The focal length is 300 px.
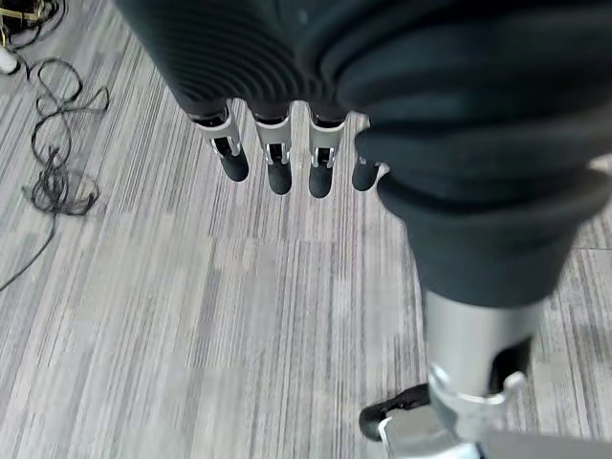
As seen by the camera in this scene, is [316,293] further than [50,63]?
No

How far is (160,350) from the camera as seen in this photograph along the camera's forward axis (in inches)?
23.92

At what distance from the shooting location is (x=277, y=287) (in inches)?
25.19

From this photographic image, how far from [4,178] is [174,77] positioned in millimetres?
1042

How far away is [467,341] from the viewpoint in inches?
2.82

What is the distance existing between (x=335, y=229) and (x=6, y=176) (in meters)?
0.867

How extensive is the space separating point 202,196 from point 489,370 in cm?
73.4

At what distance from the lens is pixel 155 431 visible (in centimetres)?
56.3

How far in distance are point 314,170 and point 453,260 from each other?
126 mm

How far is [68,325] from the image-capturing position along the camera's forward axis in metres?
0.636

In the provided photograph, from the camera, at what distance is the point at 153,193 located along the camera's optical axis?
0.734m

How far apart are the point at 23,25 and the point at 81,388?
1216 millimetres

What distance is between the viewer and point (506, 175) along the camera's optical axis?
0.051m

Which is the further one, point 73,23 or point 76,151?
point 73,23

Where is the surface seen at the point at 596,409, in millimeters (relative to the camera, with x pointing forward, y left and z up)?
(503, -483, -278)

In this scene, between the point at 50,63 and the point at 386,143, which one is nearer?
the point at 386,143

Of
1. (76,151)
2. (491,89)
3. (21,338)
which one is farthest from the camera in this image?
(76,151)

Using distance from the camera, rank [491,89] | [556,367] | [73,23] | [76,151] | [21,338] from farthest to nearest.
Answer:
[73,23] > [76,151] > [21,338] > [556,367] > [491,89]

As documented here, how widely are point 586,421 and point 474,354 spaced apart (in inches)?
25.89

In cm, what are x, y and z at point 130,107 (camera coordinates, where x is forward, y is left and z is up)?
(83.0, 50.2, 38.4)

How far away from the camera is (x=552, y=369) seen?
1.733 feet

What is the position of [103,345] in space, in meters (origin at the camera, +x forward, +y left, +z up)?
(0.618, 0.429, -0.204)

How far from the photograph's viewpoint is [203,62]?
7.1cm
